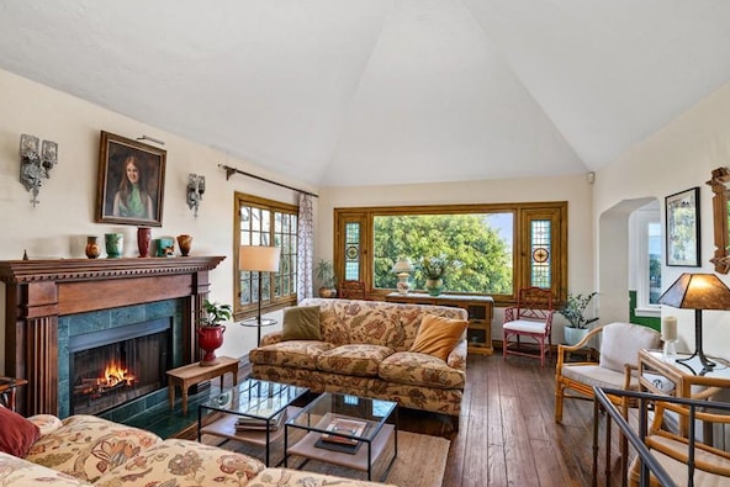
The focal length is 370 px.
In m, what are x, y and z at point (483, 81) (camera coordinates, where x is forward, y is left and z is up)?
(4.28, -1.37, 1.86)

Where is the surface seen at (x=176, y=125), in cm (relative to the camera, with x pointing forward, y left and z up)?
(351, 178, 112)

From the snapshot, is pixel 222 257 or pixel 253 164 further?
pixel 253 164

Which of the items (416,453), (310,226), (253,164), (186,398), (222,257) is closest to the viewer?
(416,453)

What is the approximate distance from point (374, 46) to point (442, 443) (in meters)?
3.73

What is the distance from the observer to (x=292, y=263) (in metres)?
5.85

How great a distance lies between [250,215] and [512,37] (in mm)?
3517

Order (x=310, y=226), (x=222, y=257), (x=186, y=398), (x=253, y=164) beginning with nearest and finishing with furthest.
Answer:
1. (x=186, y=398)
2. (x=222, y=257)
3. (x=253, y=164)
4. (x=310, y=226)

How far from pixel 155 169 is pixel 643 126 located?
4401 millimetres

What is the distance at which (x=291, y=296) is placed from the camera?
5752 millimetres

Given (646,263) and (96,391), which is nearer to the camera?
(96,391)

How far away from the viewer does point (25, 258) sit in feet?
7.84

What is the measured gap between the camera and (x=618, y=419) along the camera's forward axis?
1.31 meters

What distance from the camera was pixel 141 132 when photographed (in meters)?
3.27

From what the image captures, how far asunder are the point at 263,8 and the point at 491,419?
3.78 metres

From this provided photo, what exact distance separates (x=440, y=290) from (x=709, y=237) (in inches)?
134

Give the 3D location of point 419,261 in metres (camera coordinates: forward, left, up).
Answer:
(6.33, -0.93, -0.32)

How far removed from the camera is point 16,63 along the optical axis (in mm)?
2339

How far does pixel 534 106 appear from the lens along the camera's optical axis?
4582 mm

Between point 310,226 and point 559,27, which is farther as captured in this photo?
point 310,226

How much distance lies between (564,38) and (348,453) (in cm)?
334

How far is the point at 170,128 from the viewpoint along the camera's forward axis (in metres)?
3.51

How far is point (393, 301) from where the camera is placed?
5.67m
